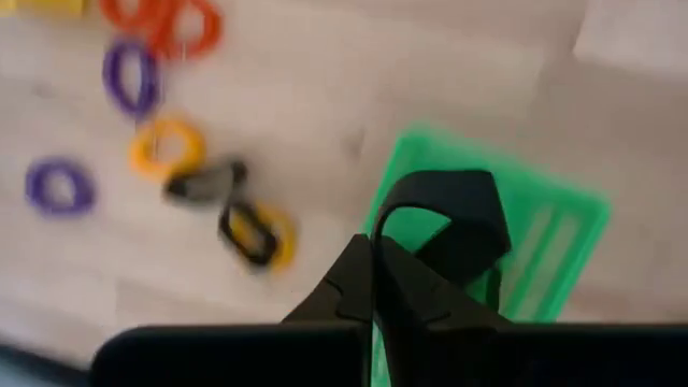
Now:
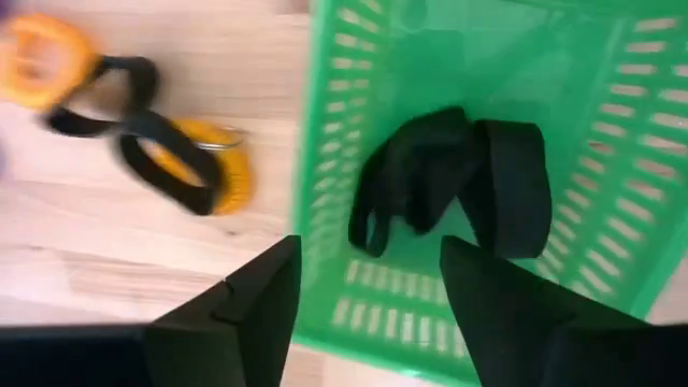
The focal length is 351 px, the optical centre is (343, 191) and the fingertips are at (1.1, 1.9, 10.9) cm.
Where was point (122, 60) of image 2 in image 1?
[226, 160]
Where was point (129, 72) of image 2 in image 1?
[231, 170]
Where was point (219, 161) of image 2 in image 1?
[277, 235]
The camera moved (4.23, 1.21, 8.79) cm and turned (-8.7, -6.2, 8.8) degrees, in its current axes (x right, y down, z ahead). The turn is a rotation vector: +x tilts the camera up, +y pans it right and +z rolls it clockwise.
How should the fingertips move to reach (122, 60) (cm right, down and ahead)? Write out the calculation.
In image 1: (226, 160)
Lens distortion: small
With the camera's turn undone = (226, 160) rotated by (8.7, 6.2, -8.8) degrees = (257, 123)
Disparity in x = 257 - 122 = 135 px
Pixels from centre = 257 - 343 = -86 px
Depth = (focal length * move right - pixels from centre * move ahead) / disparity = (351 * 4.23 - (-86) * 8.79) / 135 = (1484.73 - (-755.94)) / 135 = 2240.67 / 135 = 16.6 cm
Right of the camera ≈ -10.6 cm
Down from the camera ≈ -6.3 cm
Offset = (right, down, depth) - fingertips = (-10.6, -6.3, 16.6) - (1.1, 1.9, 10.9) = (-11.7, -8.2, 5.7) cm
Is that point where the fingertips would close? no
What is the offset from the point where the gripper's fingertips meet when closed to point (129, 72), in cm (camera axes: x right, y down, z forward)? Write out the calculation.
In image 1: (231, 170)
Lens distortion: small
With the camera's turn undone = (231, 170) rotated by (8.7, 6.2, -8.8) degrees = (264, 132)
Disparity in x = 264 - 129 = 135 px
Pixels from centre = 264 - 343 = -79 px
Depth = (focal length * move right - pixels from centre * move ahead) / disparity = (351 * 4.23 - (-79) * 8.79) / 135 = (1484.73 - (-694.41)) / 135 = 2179.14 / 135 = 16.1 cm
Right of the camera = (x - centre x) * depth / focal length = (129 - 343) * 16.1 / 351 = -9.8 cm
Down from the camera = (y - centre y) * depth / focal length = (72 - 191) * 16.1 / 351 = -5.5 cm
Offset = (right, down, depth) - fingertips = (-9.8, -5.5, 16.1) - (1.1, 1.9, 10.9) = (-10.9, -7.4, 5.2) cm
Is that point where the fingertips would close? no
